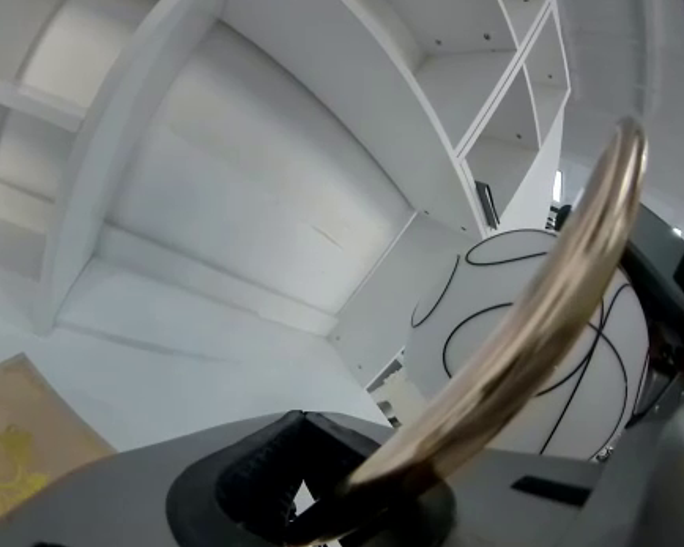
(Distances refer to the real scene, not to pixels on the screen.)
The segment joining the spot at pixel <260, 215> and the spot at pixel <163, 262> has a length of 23 centimeters.
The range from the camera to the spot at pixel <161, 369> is 26 centimeters.
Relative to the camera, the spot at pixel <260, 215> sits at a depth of 49 centimeters.
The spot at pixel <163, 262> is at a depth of 41 centimeters.
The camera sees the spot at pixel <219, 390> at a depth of 30 centimeters.
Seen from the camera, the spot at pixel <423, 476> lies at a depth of 5 centimeters.
